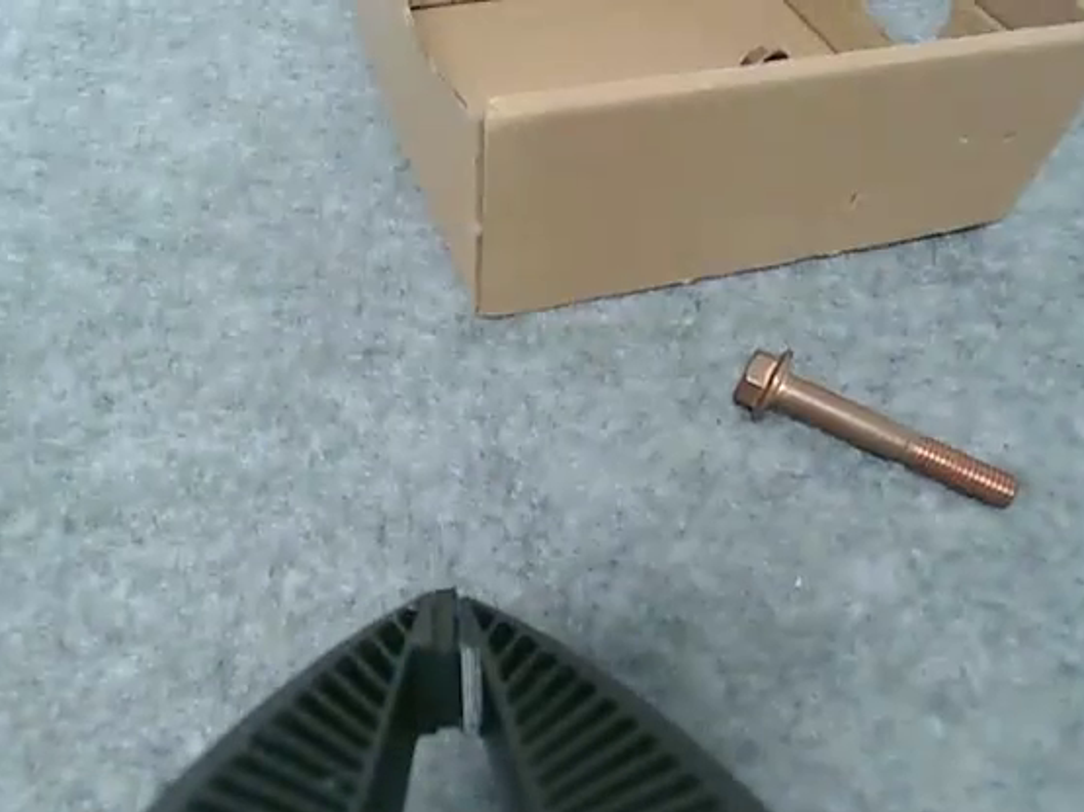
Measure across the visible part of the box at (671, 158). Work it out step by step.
True size ≈ 20.1 cm
Opposite edges: (407, 158), (1045, 158)
Size in the image = 1045 − 407 = 638 px
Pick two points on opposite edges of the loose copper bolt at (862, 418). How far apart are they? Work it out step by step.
True size ≈ 7.3 cm
Opposite edges: (742, 373), (1013, 475)
Size in the image = √((1013 − 742)² + (475 − 373)²) = 290 px
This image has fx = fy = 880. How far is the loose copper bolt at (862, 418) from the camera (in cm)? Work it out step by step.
Depth = focal length × true size / size in the image = 880 × 7.3 / 290 = 22.2 cm
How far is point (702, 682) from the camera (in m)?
0.197
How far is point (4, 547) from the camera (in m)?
0.207
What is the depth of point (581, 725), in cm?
10.2
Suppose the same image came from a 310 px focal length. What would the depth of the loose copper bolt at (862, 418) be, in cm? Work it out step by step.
Depth = focal length × true size / size in the image = 310 × 7.3 / 290 = 7.8 cm
